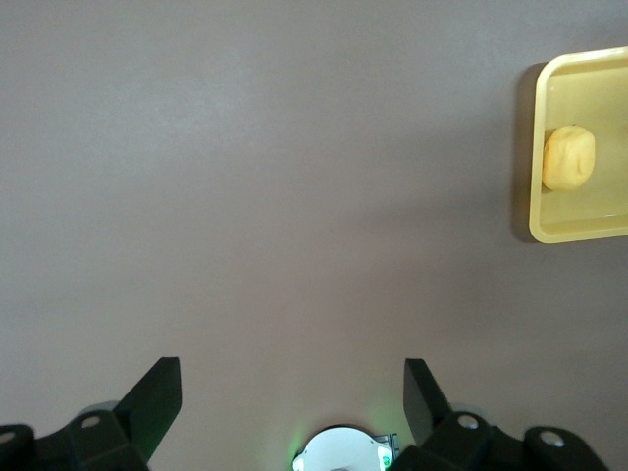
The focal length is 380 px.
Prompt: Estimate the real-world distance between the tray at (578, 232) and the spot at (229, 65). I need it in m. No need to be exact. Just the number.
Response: 0.57

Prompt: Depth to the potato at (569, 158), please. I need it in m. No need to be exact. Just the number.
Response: 0.52

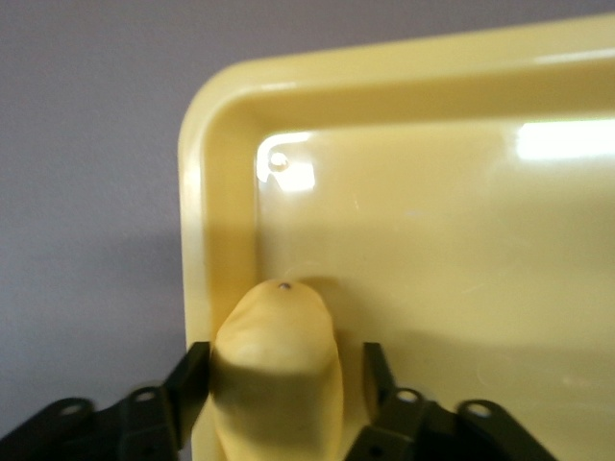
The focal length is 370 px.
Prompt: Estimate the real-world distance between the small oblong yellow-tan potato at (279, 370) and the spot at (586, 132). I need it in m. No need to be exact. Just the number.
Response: 0.15

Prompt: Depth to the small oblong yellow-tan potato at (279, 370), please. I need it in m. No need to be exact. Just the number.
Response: 0.14

